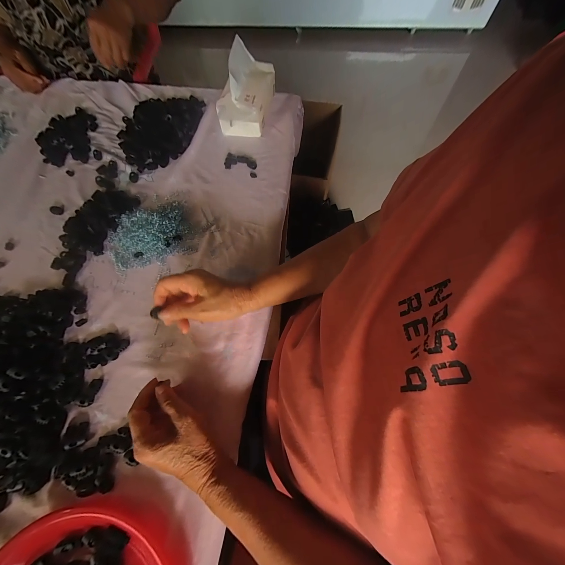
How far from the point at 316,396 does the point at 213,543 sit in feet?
0.742

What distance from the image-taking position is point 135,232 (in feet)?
1.396

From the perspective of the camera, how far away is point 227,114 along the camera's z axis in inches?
19.36

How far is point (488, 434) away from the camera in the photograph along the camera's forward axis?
0.419ft

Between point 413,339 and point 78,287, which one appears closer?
point 413,339

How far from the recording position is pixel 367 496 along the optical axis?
0.617ft

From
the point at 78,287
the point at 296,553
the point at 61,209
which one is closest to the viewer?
the point at 296,553

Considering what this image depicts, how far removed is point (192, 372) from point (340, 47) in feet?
6.513

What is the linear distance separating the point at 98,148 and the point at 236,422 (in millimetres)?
621

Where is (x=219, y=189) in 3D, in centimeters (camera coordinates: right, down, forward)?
(-12.5, -18.5, 48.0)

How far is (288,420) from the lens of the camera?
27.4cm

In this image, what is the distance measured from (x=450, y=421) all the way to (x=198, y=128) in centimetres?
64.3

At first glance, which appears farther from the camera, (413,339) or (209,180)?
(209,180)

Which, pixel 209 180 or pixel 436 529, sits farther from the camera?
pixel 209 180

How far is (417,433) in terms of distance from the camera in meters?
0.151

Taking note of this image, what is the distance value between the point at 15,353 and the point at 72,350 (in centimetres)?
6.5

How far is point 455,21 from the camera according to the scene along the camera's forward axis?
4.471 feet

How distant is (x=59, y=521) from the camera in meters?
0.284

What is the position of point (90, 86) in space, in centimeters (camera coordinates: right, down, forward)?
(-48.5, -49.6, 60.9)

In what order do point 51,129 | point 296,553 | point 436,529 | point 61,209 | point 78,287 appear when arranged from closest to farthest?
point 436,529
point 296,553
point 78,287
point 61,209
point 51,129

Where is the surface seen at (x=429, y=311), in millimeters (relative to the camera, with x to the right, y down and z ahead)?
(105, 21, 173)

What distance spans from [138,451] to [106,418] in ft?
0.399

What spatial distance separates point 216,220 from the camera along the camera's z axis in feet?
1.481
